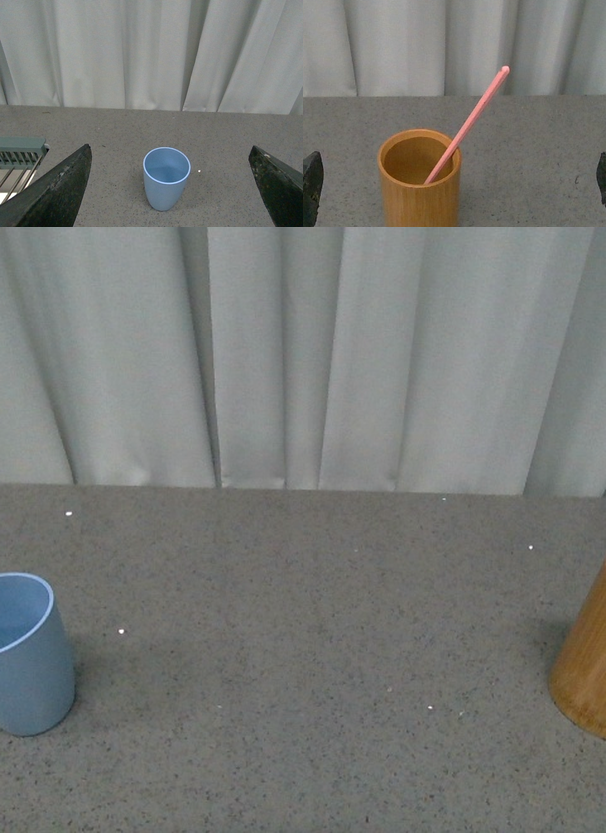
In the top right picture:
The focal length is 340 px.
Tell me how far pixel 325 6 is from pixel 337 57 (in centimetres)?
9.6

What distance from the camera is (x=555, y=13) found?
1.996ft

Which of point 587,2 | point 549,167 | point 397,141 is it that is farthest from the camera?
point 587,2

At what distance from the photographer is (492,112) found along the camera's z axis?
61.5 centimetres

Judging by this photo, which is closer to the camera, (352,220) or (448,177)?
(448,177)

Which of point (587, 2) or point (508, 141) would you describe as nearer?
point (508, 141)

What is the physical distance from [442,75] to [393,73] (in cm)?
9.4

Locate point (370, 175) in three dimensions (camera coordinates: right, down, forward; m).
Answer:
(-0.120, 0.087, 0.473)

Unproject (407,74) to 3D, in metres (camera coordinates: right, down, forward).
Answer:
(-0.088, -0.073, 0.619)

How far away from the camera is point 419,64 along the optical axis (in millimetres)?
608

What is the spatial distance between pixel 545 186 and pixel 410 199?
0.237m

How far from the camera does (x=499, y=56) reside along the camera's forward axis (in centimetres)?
62.9

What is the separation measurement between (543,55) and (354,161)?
405mm

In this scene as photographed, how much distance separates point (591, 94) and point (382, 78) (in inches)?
17.00

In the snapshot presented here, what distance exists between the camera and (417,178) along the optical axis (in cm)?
37.3

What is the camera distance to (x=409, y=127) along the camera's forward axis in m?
0.566

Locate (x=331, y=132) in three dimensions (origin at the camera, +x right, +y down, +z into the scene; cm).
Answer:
(-20.4, 3.1, 54.2)

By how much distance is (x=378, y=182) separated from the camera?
464 mm

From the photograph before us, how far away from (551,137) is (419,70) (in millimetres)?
257

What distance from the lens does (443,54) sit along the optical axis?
624mm

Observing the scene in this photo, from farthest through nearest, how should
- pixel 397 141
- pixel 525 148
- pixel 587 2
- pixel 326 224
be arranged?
pixel 587 2 > pixel 525 148 > pixel 326 224 > pixel 397 141

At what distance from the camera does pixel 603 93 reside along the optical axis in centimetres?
70.8

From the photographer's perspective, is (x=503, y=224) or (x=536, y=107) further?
(x=536, y=107)
